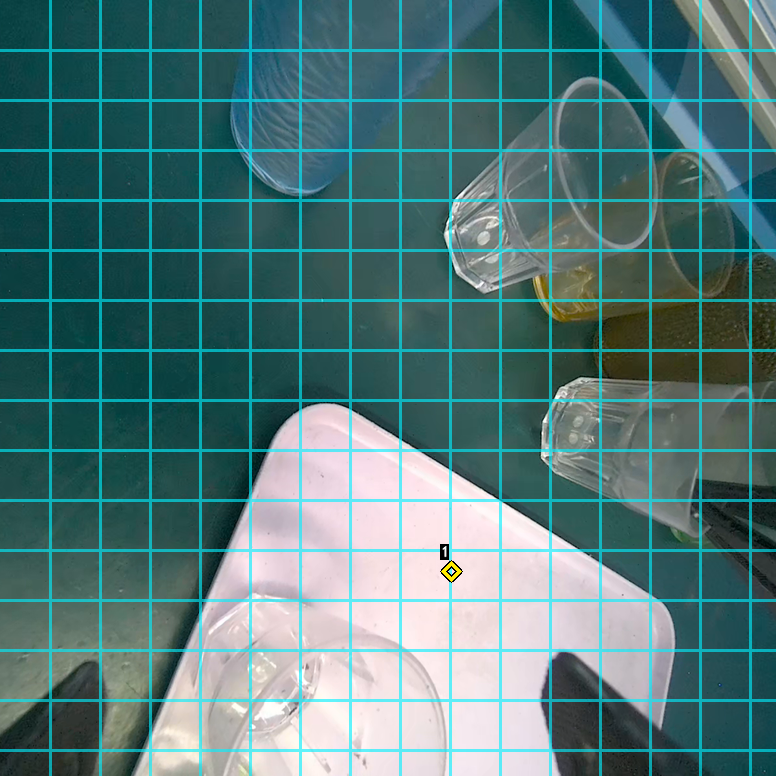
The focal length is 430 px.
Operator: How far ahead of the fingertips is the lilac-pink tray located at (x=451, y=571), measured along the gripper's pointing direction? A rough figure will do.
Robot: Around 6 inches.
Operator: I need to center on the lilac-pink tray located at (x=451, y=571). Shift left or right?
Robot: Right.
